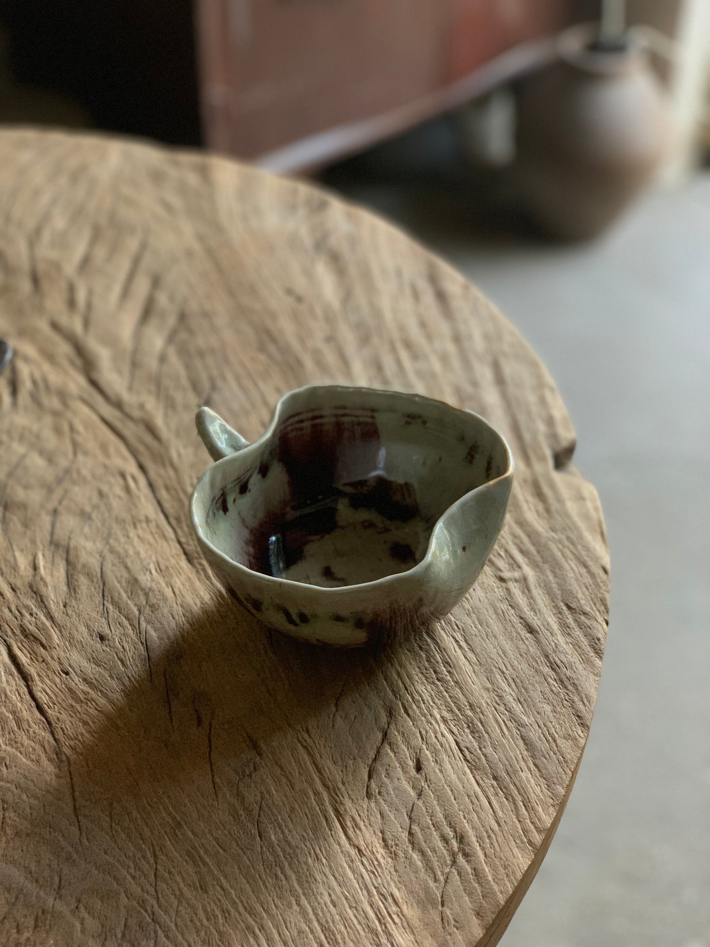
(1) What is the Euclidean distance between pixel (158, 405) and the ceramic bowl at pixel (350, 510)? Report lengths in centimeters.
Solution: Approx. 13.0 centimeters.
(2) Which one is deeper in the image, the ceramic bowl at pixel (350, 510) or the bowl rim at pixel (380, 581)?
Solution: The ceramic bowl.
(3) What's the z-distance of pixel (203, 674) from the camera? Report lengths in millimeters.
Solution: Approx. 555 millimeters.
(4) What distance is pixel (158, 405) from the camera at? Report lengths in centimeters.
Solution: Approx. 68.1 centimeters.
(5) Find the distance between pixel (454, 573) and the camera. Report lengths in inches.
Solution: Approx. 20.9 inches.
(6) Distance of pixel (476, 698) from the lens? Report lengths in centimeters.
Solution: Approx. 54.6 centimeters.
